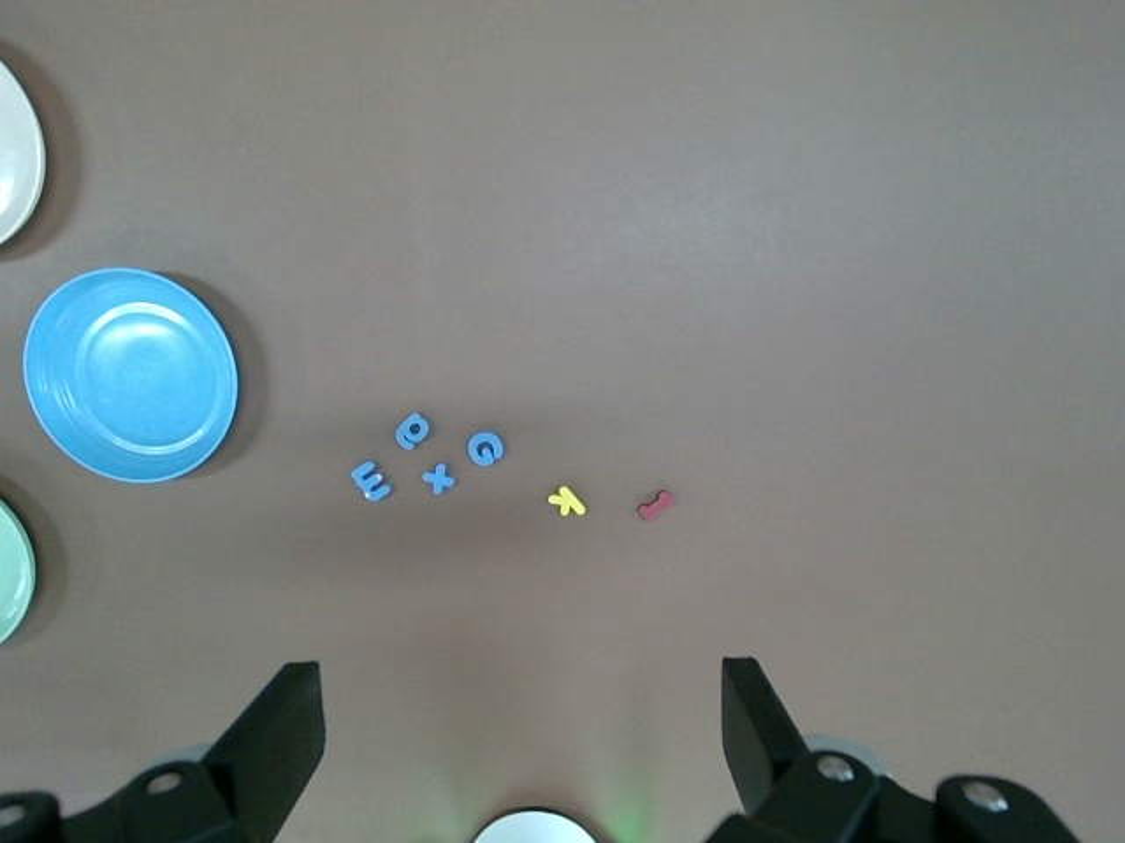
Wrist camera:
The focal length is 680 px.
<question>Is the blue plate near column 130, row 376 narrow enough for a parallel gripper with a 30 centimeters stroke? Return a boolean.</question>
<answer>true</answer>
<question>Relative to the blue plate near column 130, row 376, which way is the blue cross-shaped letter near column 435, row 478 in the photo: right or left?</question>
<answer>right</answer>
